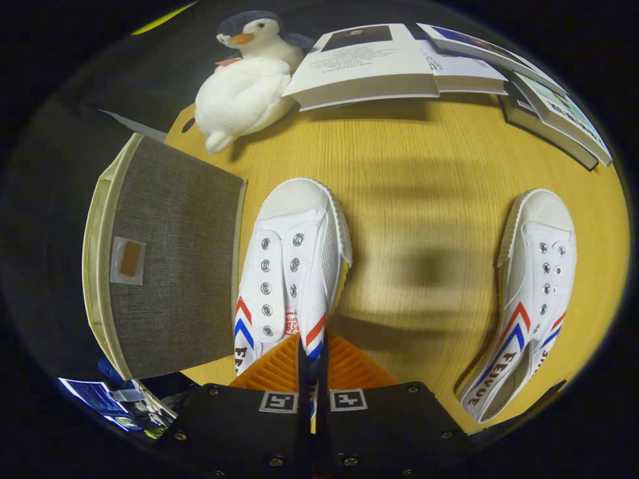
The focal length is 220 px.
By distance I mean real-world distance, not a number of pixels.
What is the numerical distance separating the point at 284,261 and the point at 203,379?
360 millimetres

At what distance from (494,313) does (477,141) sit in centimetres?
21.2

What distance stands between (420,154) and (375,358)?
0.25 metres

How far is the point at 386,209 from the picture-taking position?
20.9 cm

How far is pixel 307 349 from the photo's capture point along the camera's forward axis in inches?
4.34

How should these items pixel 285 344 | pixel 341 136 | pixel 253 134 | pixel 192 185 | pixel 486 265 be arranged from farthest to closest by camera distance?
pixel 253 134
pixel 341 136
pixel 192 185
pixel 486 265
pixel 285 344

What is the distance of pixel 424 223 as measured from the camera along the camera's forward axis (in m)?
0.19

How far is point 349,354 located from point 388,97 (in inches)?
9.97

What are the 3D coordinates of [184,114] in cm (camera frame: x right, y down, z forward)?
(-44.5, -49.0, 50.4)

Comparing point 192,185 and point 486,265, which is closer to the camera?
point 486,265

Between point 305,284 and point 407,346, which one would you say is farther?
point 407,346

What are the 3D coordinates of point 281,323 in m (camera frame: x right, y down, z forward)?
(-0.024, 0.062, 0.130)

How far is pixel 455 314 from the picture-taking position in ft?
0.55

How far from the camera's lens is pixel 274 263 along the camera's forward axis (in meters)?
0.14

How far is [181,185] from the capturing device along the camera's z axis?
0.618 ft

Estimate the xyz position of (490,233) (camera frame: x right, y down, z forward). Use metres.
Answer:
(0.166, -0.009, 0.165)

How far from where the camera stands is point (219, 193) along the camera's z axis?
0.797 feet

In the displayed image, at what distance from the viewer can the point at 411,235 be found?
0.643 ft

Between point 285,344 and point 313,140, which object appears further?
point 313,140

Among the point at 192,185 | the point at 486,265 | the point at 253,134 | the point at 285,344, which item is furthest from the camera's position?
the point at 253,134

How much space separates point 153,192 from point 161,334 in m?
0.16

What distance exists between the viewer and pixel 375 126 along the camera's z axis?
0.23 m
